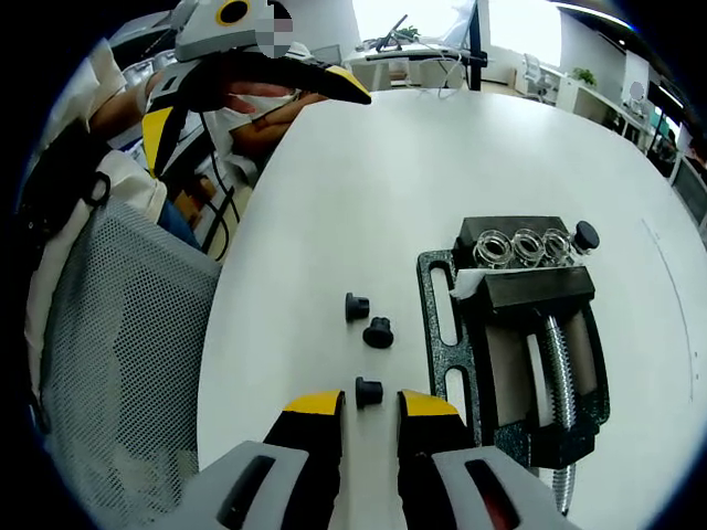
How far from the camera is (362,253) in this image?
0.176 metres

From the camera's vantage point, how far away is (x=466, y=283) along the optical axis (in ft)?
0.365

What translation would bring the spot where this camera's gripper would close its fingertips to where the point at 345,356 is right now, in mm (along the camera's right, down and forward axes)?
(-16, -14, 14)

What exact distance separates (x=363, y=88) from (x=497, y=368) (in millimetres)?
212

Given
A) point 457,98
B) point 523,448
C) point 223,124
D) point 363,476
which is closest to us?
point 523,448

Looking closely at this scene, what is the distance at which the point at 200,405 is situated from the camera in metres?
0.132

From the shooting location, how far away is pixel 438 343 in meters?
0.129

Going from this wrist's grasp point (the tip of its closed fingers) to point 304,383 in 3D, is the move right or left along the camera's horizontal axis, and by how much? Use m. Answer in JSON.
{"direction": "left", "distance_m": 0.042}

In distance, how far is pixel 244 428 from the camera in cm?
12.1

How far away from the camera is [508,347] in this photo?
0.326ft

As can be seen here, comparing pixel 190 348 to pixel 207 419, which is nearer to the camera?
pixel 207 419

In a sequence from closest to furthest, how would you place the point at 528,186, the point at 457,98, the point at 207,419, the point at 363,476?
1. the point at 363,476
2. the point at 207,419
3. the point at 528,186
4. the point at 457,98

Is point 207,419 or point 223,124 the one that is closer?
point 207,419

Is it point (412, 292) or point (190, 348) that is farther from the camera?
point (190, 348)

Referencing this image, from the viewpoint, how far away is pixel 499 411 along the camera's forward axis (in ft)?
0.280

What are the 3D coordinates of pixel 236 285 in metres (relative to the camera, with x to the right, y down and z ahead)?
(-0.112, 0.005, 0.183)

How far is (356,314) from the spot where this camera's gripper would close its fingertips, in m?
0.046

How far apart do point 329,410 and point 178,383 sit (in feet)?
0.608

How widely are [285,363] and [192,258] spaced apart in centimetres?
14.8

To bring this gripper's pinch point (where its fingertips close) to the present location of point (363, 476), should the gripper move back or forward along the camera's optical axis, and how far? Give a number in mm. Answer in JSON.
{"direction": "back", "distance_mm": 26}

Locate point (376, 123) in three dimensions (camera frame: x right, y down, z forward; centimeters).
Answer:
(1.7, -23.9, 29.9)

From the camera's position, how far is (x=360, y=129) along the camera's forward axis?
293 mm

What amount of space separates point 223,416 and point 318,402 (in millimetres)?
100

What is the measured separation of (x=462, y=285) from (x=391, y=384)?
6.9 centimetres

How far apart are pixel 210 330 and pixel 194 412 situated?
99 mm

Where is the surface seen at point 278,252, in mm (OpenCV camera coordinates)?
(-74, -24, 192)

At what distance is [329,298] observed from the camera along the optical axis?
0.161 m
